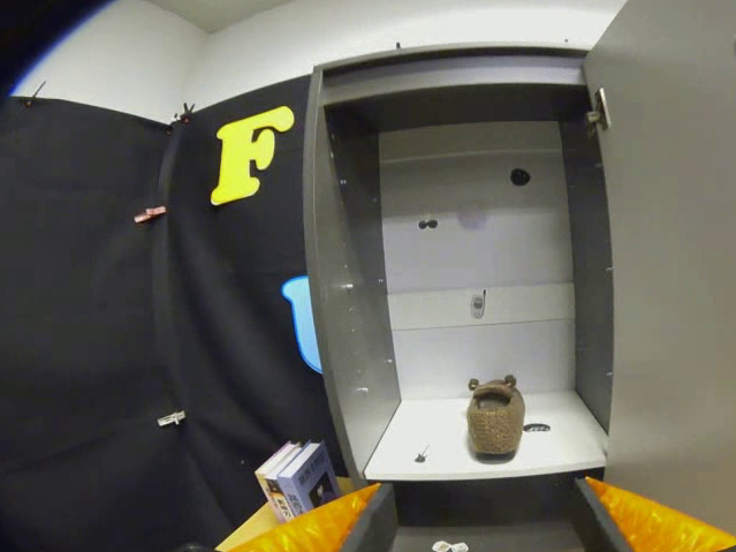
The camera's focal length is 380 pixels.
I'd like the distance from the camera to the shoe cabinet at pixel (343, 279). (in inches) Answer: 19.3 in
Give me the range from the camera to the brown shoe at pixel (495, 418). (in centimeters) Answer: 41.5 cm
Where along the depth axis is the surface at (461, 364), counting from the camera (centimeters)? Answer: 66.8 cm
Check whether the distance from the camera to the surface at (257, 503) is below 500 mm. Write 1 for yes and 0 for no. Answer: 0
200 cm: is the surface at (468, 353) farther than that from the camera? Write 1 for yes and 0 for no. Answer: 0
